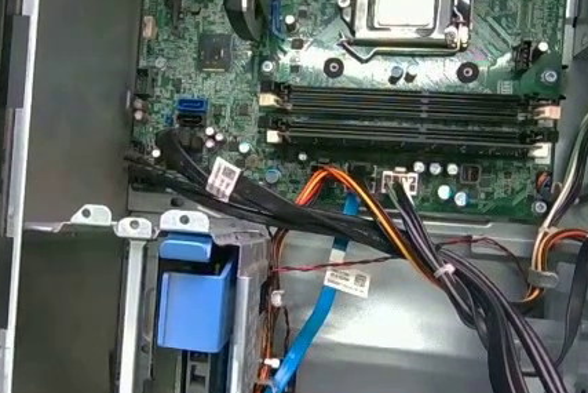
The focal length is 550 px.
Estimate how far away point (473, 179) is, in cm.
30.5
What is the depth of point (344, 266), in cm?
28.2
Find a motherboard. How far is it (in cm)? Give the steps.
Pixel: (371, 29)
Edge pixels: (142, 31), (564, 54)
Apparent size = √((564 - 142)² + (54 - 31)²) = 423 px
Physical size ≈ 24.7 cm
Distance = focal length × physical size / apparent size = 550 × 24.7 / 423 = 32.1 cm
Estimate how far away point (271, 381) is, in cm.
26.6
